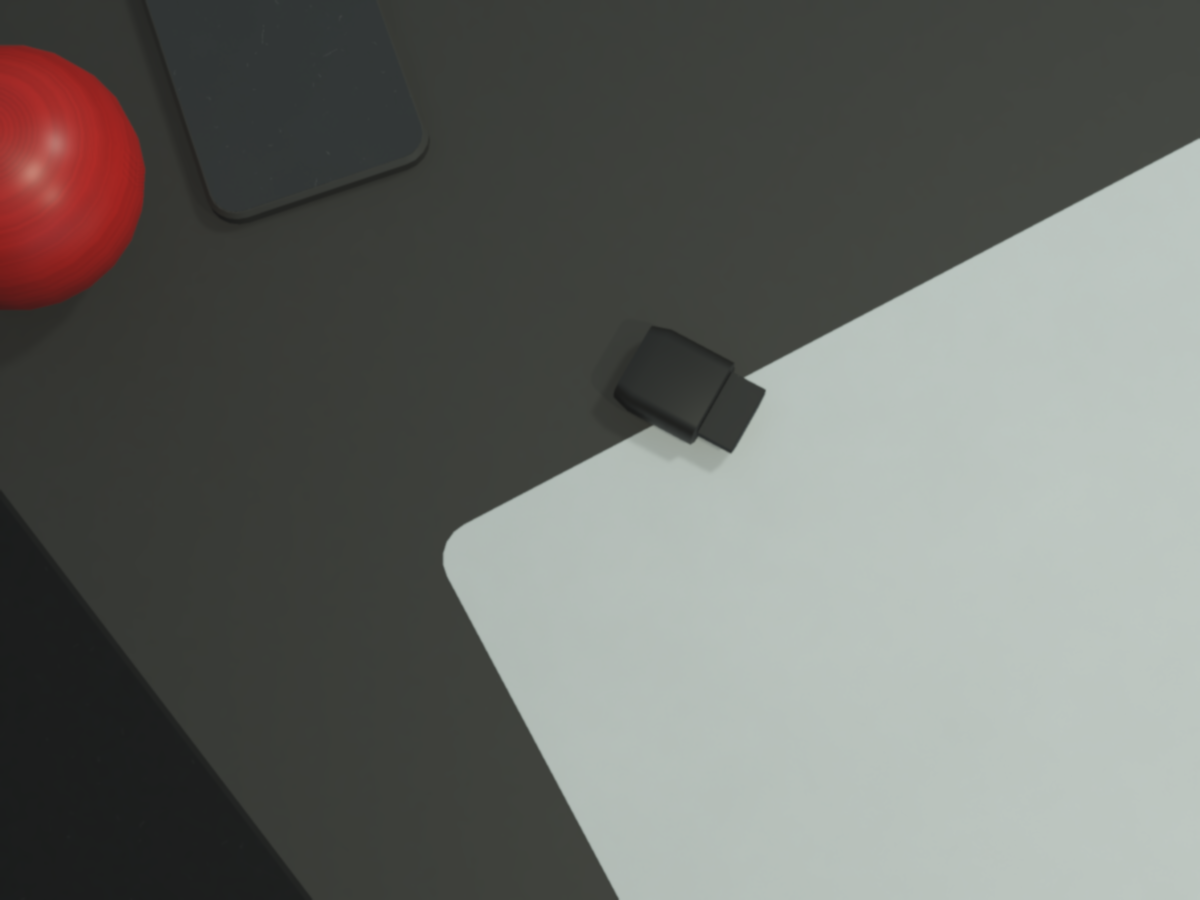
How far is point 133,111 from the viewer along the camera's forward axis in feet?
2.610

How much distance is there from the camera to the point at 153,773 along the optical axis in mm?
1396

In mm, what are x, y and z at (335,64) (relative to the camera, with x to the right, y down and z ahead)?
(-89, -130, 790)

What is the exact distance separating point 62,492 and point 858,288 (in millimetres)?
268

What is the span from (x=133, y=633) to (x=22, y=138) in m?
0.160

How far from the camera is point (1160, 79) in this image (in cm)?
79.3

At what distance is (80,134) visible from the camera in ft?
2.364

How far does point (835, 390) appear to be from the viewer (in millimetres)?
766

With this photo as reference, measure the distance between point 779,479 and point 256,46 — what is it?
0.229 metres

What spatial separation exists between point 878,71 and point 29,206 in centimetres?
28.5

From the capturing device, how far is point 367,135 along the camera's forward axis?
783 mm

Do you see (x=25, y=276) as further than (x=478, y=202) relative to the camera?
No

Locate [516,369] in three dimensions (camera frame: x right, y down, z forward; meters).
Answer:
(-0.027, -0.026, 0.770)

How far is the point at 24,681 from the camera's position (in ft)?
4.629

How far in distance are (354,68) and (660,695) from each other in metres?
0.234

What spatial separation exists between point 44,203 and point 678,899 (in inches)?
11.34

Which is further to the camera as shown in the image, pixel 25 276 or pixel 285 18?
pixel 285 18

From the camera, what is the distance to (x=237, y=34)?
0.793 metres

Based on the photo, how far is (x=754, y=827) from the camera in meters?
0.731

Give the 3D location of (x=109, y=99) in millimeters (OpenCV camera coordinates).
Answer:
(-154, -110, 740)
